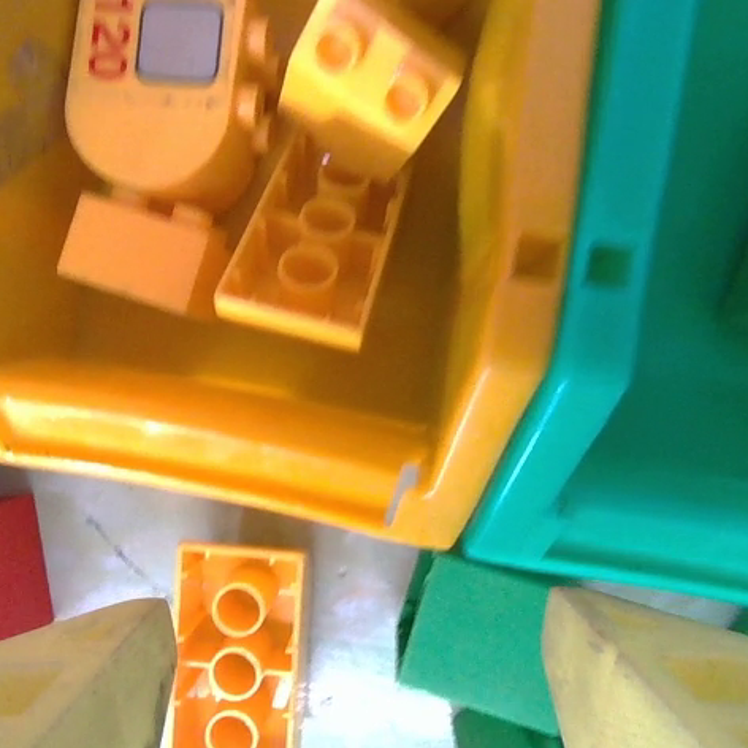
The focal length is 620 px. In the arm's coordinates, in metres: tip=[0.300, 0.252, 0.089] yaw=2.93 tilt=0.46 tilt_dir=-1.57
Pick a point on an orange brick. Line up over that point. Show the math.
Orange brick: at (236, 650)
Going straight down, the gripper lands at: (377, 550)
Offset right in the picture ~ -0.036 m
Offset up in the picture ~ -0.028 m
Picture right, in the arm's axes = (cos(yaw), sin(yaw)) = (cos(2.93), sin(2.93)) = (-0.978, 0.210)
Picture up, in the arm's axes = (-sin(yaw), cos(yaw)) = (-0.210, -0.978)
Move = offset right * picture right + offset up * picture up = -0.036 * (-0.978, 0.210) + (-0.028) * (-0.210, -0.978) = (0.041, 0.020) m
Goal = tip + move = (0.300, 0.252) + (0.041, 0.020) = (0.341, 0.272) m
Length of the move = sqrt(0.041**2 + 0.020**2) = 0.046 m
Already lined up (within 0.02 m)? 0.046 >= 0.02, so no
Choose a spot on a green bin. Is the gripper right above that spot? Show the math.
Green bin: at (660, 317)
Going straight down, the gripper lands at: (377, 550)
Offset right in the picture ~ 0.074 m
Offset up in the picture ~ 0.053 m
Picture right, in the arm's axes = (cos(yaw), sin(yaw)) = (cos(2.93), sin(2.93)) = (-0.978, 0.210)
Picture up, in the arm's axes = (-sin(yaw), cos(yaw)) = (-0.210, -0.978)
Move = offset right * picture right + offset up * picture up = 0.074 * (-0.978, 0.210) + 0.053 * (-0.210, -0.978) = (-0.084, -0.036) m
Goal = tip + move = (0.300, 0.252) + (-0.084, -0.036) = (0.216, 0.216) m
Length of the move = sqrt((-0.084)**2 + (-0.036)**2) = 0.091 m
Lined up (within 0.02 m)? 0.091 >= 0.02, so no
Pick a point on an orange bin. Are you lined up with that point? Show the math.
Orange bin: at (200, 420)
Going straight down, the gripper lands at: (377, 550)
Offset right in the picture ~ -0.035 m
Offset up in the picture ~ 0.029 m
Picture right, in the arm's axes = (cos(yaw), sin(yaw)) = (cos(2.93), sin(2.93)) = (-0.978, 0.210)
Picture up, in the arm's axes = (-sin(yaw), cos(yaw)) = (-0.210, -0.978)
Move = offset right * picture right + offset up * picture up = -0.035 * (-0.978, 0.210) + 0.029 * (-0.210, -0.978) = (0.028, -0.036) m
Goal = tip + move = (0.300, 0.252) + (0.028, -0.036) = (0.328, 0.216) m
Length of the move = sqrt(0.028**2 + (-0.036)**2) = 0.046 m
Lined up (within 0.02 m)? 0.046 >= 0.02, so no
